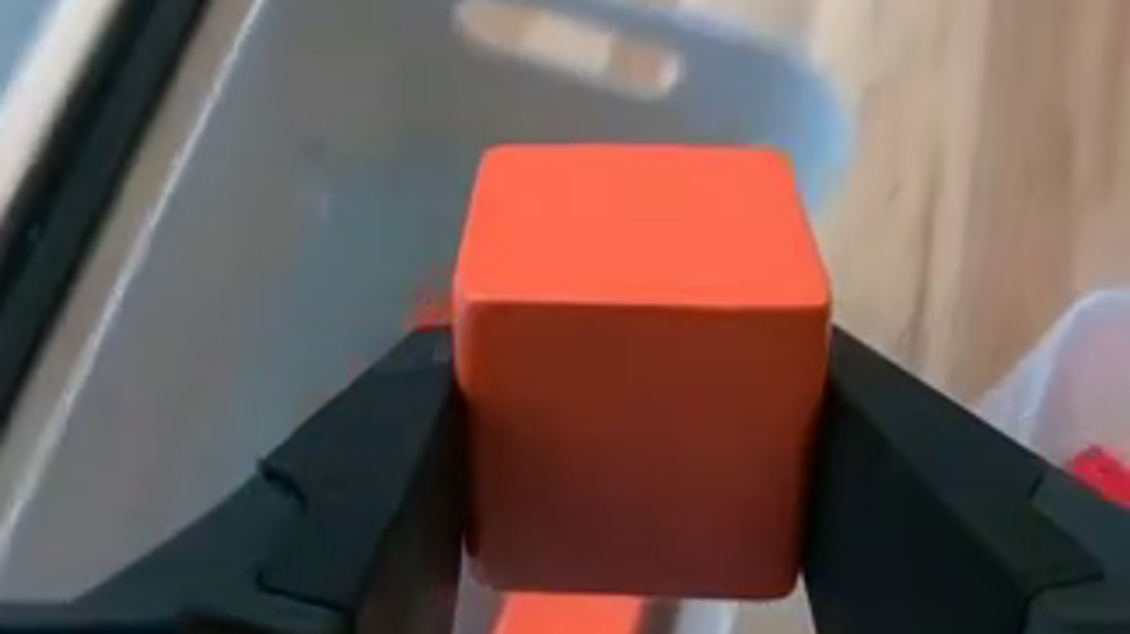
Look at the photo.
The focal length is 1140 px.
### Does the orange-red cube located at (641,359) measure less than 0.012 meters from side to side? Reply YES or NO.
NO

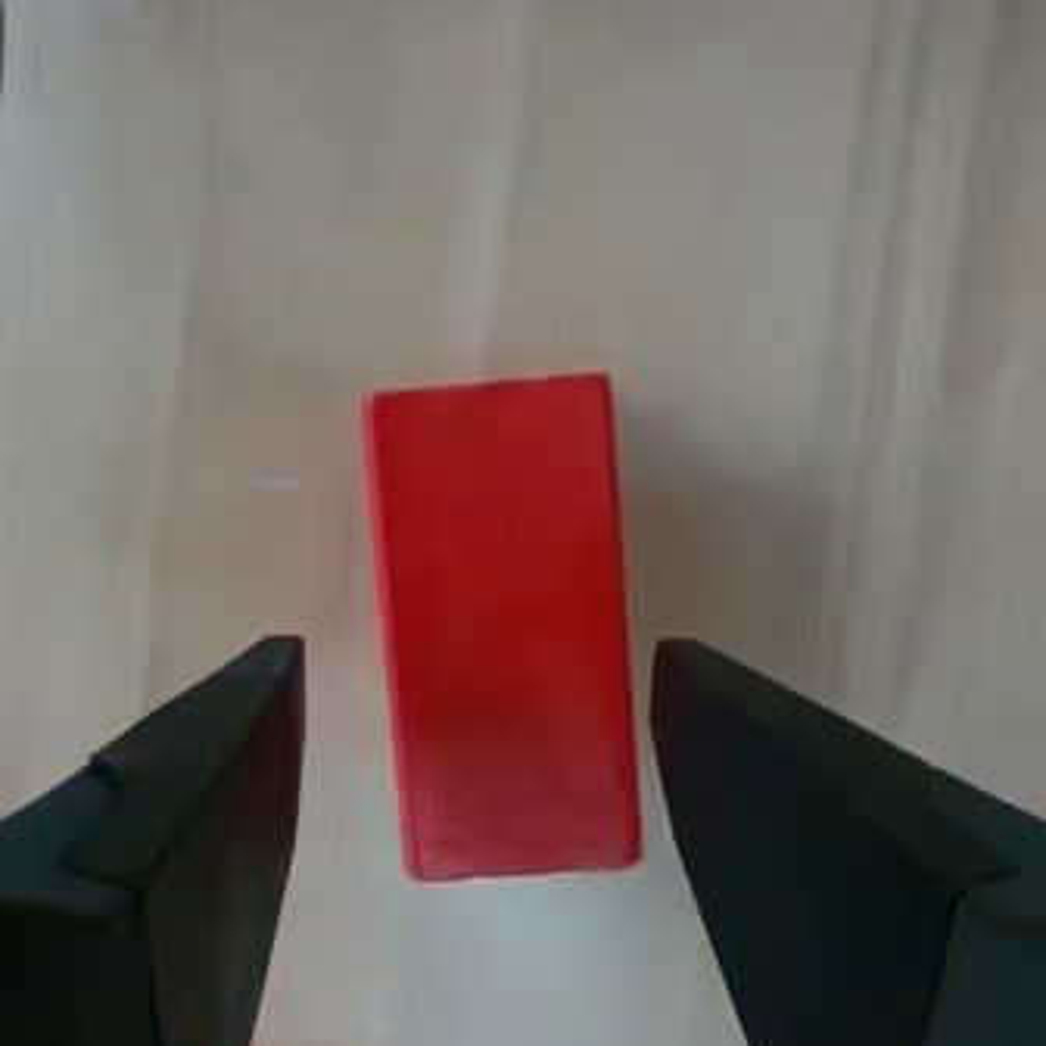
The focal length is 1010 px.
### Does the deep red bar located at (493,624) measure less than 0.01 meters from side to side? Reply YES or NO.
NO

